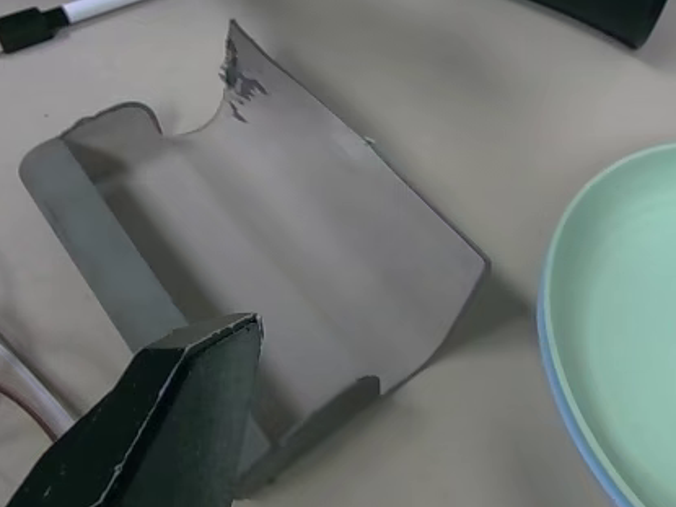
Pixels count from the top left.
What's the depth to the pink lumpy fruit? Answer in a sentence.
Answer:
This image doesn't seem to have a pink lumpy fruit in it.
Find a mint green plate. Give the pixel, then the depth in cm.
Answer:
<668, 264>, 22.8 cm
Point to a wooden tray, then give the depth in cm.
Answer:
The camera can't see the wooden tray from here.
